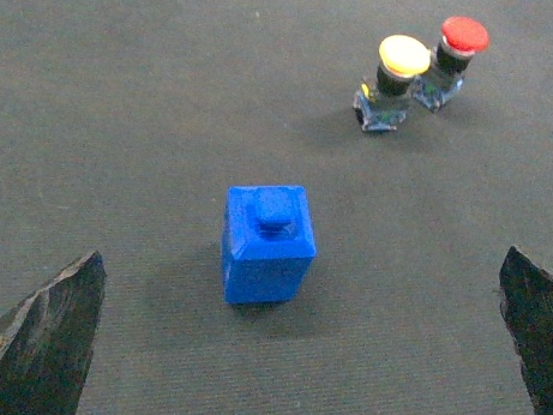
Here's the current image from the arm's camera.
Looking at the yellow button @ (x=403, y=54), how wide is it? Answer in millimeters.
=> 38
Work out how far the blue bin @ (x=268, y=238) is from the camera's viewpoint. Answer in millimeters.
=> 261
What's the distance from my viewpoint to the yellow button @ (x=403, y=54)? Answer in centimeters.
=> 37.0
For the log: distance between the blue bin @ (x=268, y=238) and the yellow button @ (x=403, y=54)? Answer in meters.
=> 0.195
